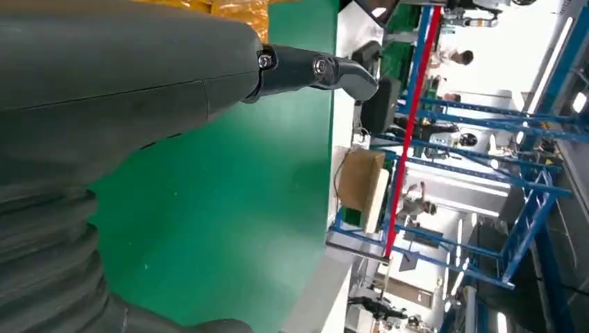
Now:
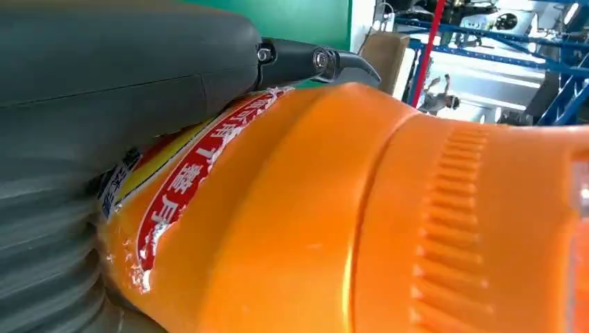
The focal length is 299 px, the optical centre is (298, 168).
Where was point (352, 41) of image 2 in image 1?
[333, 160]
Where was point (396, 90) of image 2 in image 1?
[374, 204]
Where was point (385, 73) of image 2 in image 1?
[364, 186]
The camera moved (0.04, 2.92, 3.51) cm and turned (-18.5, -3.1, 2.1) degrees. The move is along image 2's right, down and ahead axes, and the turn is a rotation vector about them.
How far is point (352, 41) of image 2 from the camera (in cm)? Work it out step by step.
Match in image 1: (333, 160)
Lens distortion: small
Corrected for the turn = (333, 160) rotated by (18.5, 3.1, -2.1) degrees = (350, 57)
Shift in y = 57 − 41 = 16 px
Pixels from centre = 57 − 168 = -111 px
Depth = (focal length × move down − pixels from centre × move ahead) ÷ shift = (299 × 2.92 − (-111) × 3.51) ÷ 16 = (873.08 − (-389.61)) ÷ 16 = 1262.69 ÷ 16 = 78.9 cm
